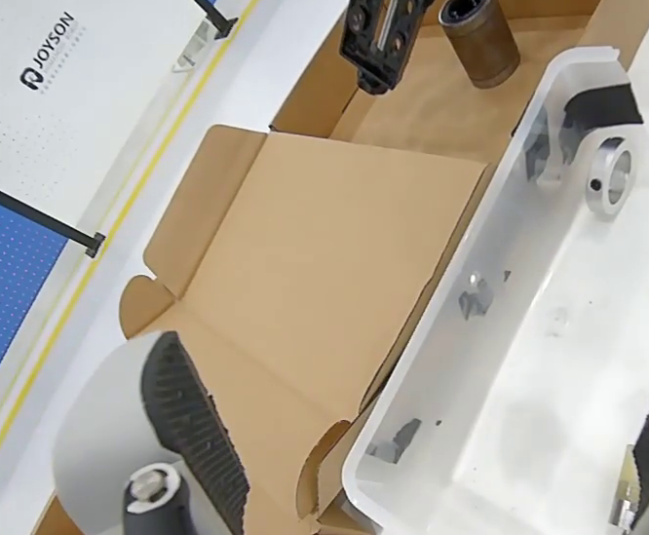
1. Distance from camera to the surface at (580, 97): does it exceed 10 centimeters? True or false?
True.
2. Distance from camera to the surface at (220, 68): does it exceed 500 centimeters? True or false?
False.
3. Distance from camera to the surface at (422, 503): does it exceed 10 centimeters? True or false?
True.
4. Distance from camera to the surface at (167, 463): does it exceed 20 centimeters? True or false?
False.
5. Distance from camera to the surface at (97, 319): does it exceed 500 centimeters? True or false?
False.
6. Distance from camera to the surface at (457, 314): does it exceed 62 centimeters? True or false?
False.
